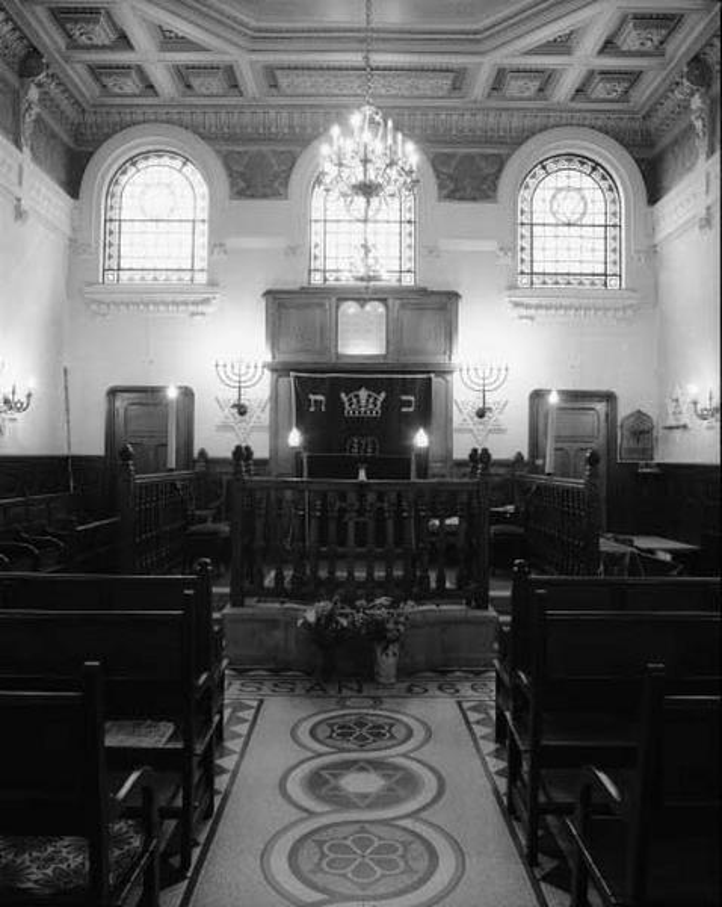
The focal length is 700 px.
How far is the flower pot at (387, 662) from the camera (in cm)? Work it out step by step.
Edges: (389, 644), (386, 685)
Actual span ≈ 30.8 cm
Span in pixels = √((389 - 386)² + (685 - 644)²) = 41 px
Depth = focal length · actual span / span in pixels = 700 · 30.8 / 41 = 525.9 cm
